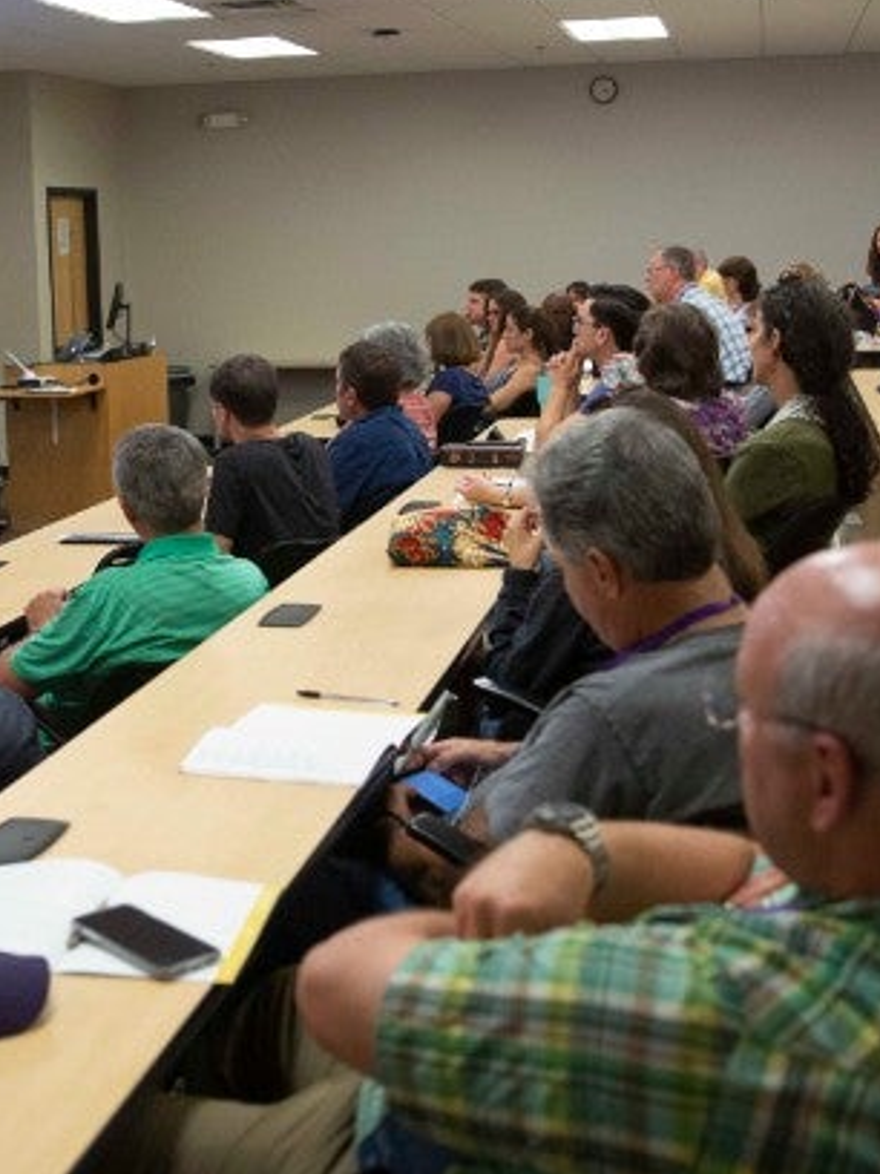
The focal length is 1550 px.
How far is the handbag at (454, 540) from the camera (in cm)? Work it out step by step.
Edge pixels: (389, 536), (504, 536)
Physical span ≈ 28.8 cm
Span in pixels = 504 - 389 = 115 px
Depth = focal length * physical span / span in pixels = 1550 * 28.8 / 115 = 388.2 cm
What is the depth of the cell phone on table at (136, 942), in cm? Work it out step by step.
Edge pixels: (80, 915), (206, 968)
Physical span ≈ 15.6 cm
Span in pixels = sqrt((206 - 80)^2 + (968 - 915)^2) = 137 px
Depth = focal length * physical span / span in pixels = 1550 * 15.6 / 137 = 176.5 cm
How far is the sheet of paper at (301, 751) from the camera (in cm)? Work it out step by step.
Edge pixels: (180, 767), (421, 718)
Physical span ≈ 39.2 cm
Span in pixels = sqrt((421 - 180)^2 + (767 - 718)^2) = 246 px
Depth = focal length * physical span / span in pixels = 1550 * 39.2 / 246 = 247.0 cm
